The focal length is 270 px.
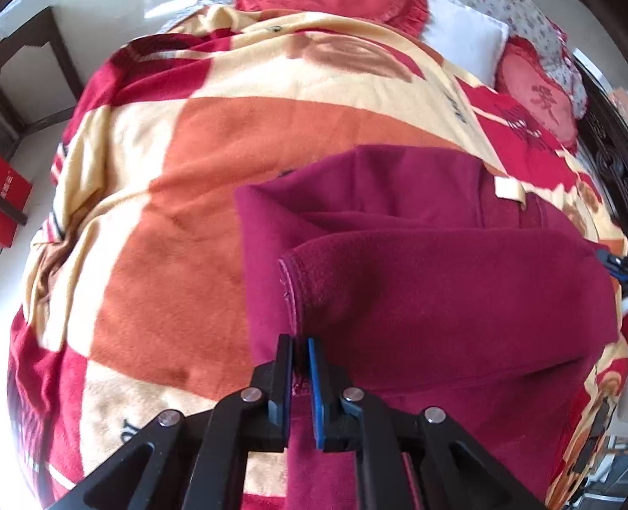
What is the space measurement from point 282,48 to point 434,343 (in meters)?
0.306

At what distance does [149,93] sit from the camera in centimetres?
18.9

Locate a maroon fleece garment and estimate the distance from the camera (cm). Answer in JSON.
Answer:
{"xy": [436, 274], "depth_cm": 13.5}

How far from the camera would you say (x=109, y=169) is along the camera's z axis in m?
0.176

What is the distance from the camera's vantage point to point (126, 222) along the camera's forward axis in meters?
0.167

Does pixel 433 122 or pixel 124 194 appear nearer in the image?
pixel 124 194

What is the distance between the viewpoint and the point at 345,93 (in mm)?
201

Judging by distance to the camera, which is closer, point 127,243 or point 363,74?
point 127,243

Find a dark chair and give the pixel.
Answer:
(63,58)

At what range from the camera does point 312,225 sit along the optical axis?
15.3cm

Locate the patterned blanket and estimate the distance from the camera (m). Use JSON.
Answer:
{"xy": [204, 162], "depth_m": 0.172}

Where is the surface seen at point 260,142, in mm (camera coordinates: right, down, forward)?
(-38, -84, 180)

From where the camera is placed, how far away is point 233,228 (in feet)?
0.591

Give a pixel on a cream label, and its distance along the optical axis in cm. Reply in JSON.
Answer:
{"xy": [507, 188], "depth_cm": 18.9}

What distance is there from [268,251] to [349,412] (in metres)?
0.096

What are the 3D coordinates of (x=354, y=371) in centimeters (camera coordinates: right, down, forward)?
(2.1, 5.9, 12.4)

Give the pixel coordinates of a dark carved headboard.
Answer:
[617, 162]

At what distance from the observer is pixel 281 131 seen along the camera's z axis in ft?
0.606

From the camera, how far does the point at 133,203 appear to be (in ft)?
0.567

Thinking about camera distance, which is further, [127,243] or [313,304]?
[127,243]

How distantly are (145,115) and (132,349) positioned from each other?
20.0cm

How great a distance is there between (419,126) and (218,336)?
9.37 inches
